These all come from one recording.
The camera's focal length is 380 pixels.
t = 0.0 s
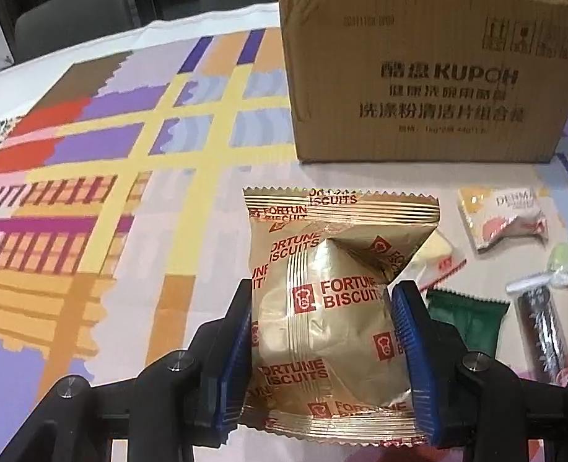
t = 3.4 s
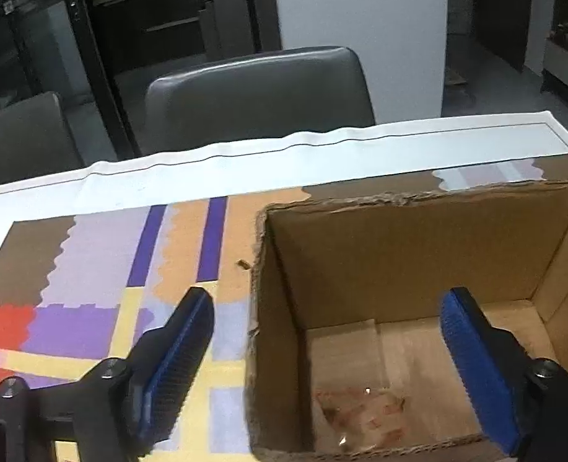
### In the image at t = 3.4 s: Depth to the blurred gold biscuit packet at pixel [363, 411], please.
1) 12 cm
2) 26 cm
2

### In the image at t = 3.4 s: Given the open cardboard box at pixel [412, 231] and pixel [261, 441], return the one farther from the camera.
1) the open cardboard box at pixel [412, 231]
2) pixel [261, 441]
1

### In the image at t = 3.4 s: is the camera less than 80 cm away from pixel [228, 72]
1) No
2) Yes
2

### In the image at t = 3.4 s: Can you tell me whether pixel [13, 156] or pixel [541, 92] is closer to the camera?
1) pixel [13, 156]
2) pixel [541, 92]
1

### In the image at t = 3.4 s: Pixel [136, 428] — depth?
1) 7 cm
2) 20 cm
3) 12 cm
1

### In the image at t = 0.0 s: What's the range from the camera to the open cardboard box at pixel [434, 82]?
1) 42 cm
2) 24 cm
2

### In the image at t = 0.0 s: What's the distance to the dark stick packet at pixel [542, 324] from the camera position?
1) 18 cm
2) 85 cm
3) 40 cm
1

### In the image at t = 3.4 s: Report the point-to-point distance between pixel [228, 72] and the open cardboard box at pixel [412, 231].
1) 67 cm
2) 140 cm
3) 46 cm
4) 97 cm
3

